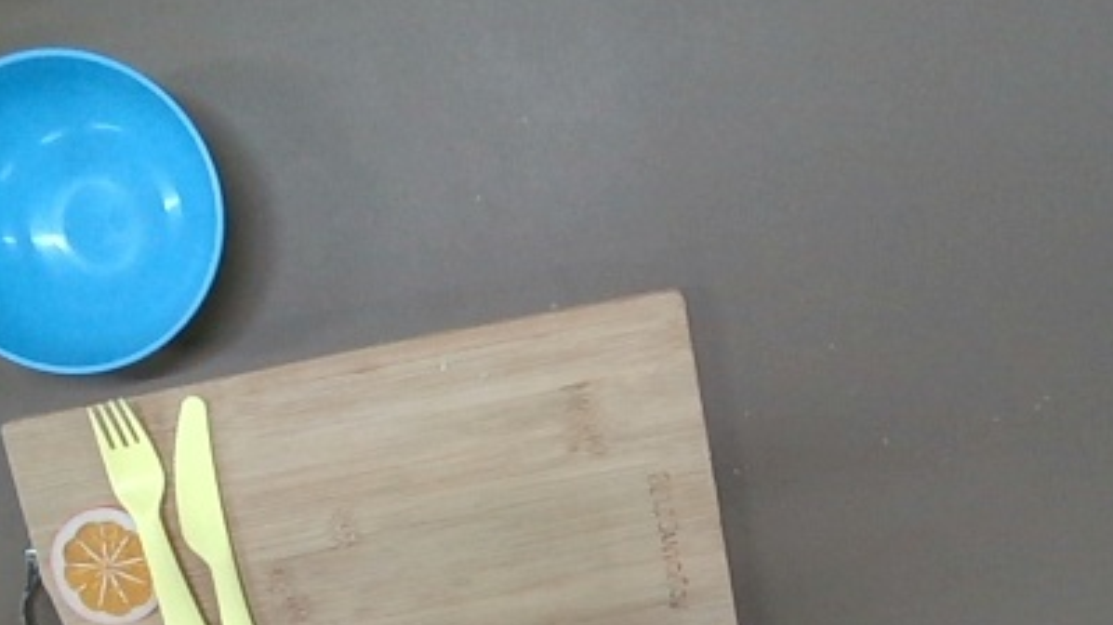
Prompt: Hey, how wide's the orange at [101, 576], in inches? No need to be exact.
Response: Probably around 2 inches.

